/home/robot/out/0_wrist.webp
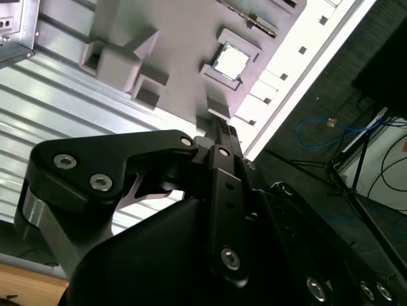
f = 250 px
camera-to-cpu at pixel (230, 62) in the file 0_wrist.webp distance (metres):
0.32
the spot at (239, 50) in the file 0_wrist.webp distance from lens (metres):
0.31
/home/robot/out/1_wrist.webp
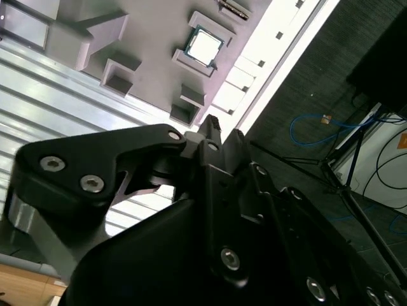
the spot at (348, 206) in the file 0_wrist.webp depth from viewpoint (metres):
1.65
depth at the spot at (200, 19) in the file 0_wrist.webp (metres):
0.30
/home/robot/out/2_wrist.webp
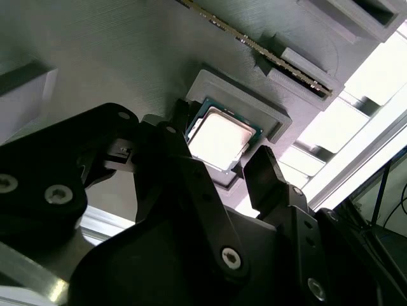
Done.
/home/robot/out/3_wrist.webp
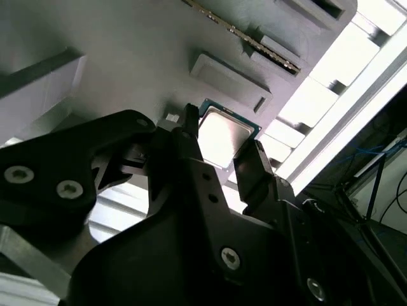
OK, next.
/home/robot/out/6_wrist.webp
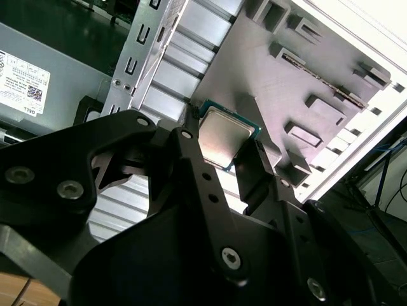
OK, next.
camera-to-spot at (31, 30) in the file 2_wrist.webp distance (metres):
0.12
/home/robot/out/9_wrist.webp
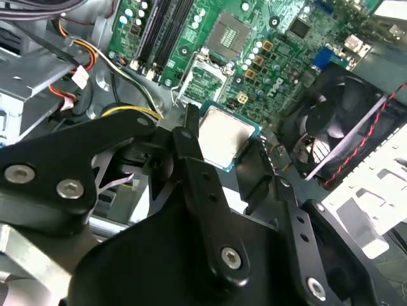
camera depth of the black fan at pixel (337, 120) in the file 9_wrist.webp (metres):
0.22
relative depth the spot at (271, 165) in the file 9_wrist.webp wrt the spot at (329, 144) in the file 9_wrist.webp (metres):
-0.09
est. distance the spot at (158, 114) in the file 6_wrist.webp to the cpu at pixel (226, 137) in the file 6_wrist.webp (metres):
0.24
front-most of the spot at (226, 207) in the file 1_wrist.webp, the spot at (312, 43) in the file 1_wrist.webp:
spot at (226, 207) in the file 1_wrist.webp
